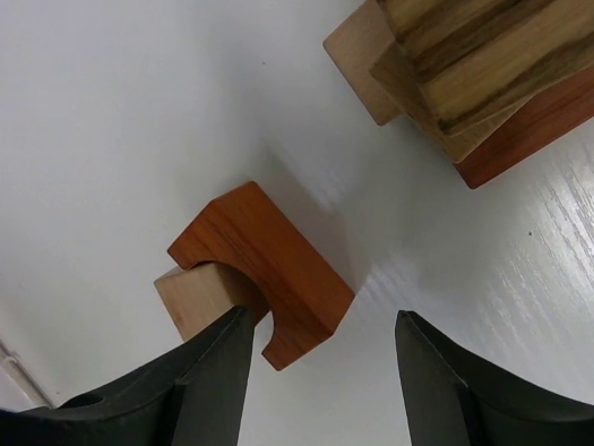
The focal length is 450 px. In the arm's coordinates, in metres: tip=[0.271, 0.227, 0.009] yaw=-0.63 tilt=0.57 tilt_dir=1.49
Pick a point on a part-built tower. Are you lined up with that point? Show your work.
Part-built tower: at (490, 61)
Going straight down, the gripper lands at: (321, 321)
Error right in the picture ≈ 0.044 m
Error up in the picture ≈ 0.078 m
Picture right, in the arm's axes = (cos(yaw), sin(yaw)) = (cos(-0.63), sin(-0.63)) = (0.808, -0.589)
Picture up, in the arm's axes = (-sin(yaw), cos(yaw)) = (0.589, 0.808)
Move = error right × picture right + error up × picture up = 0.044 × (0.808, -0.589) + 0.078 × (0.589, 0.808) = (0.081, 0.037) m
Goal = tip + move = (0.271, 0.227) + (0.081, 0.037) = (0.352, 0.264) m
Length of the move = √(0.081² + 0.037²) = 0.089 m
Lined up (within 0.02 m)? 0.089 ≥ 0.02, so no
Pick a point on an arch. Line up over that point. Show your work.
Arch: at (264, 269)
Going straight down, the gripper lands at: (321, 321)
Error right in the picture ≈ -0.019 m
Error up in the picture ≈ 0.017 m
Picture right, in the arm's axes = (cos(yaw), sin(yaw)) = (cos(-0.63), sin(-0.63)) = (0.808, -0.589)
Picture up, in the arm's axes = (-sin(yaw), cos(yaw)) = (0.589, 0.808)
Move = error right × picture right + error up × picture up = -0.019 × (0.808, -0.589) + 0.017 × (0.589, 0.808) = (-0.005, 0.025) m
Goal = tip + move = (0.271, 0.227) + (-0.005, 0.025) = (0.266, 0.252) m
Length of the move = √((-0.005)² + 0.025²) = 0.025 m
Already lined up (within 0.02 m)? 0.025 ≥ 0.02, so no
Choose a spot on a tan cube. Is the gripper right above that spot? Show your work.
Tan cube: at (188, 301)
Going straight down, the gripper lands at: (321, 321)
Error right in the picture ≈ -0.051 m
Error up in the picture ≈ 0.001 m
Picture right, in the arm's axes = (cos(yaw), sin(yaw)) = (cos(-0.63), sin(-0.63)) = (0.808, -0.589)
Picture up, in the arm's axes = (-sin(yaw), cos(yaw)) = (0.589, 0.808)
Move = error right × picture right + error up × picture up = -0.051 × (0.808, -0.589) + 0.001 × (0.589, 0.808) = (-0.041, 0.031) m
Goal = tip + move = (0.271, 0.227) + (-0.041, 0.031) = (0.230, 0.258) m
Length of the move = √((-0.041)² + 0.031²) = 0.051 m
Lined up (within 0.02 m)? 0.051 ≥ 0.02, so no
